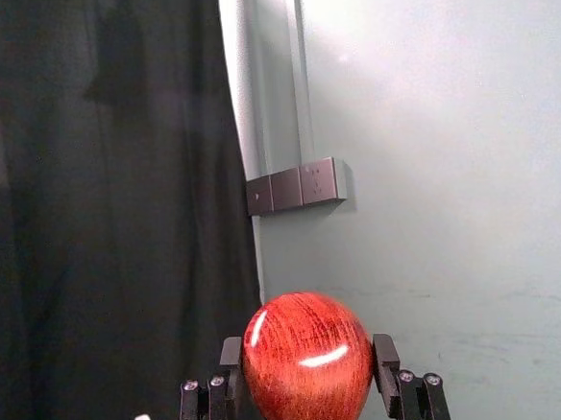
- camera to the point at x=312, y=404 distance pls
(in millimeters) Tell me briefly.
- In camera coordinates, the point at x=312, y=404 has a depth of 135 millimeters.
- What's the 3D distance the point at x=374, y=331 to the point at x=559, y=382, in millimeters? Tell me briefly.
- The point at x=374, y=331 and the point at x=559, y=382 are 300 millimeters apart.
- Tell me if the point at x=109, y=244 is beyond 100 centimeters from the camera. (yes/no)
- No
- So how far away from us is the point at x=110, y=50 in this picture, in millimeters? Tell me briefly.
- In this image, the depth of the point at x=110, y=50 is roughly 845 millimeters.
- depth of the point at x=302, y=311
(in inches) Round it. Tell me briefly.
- The point at x=302, y=311 lies at roughly 6 inches from the camera.
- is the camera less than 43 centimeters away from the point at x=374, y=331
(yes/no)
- No
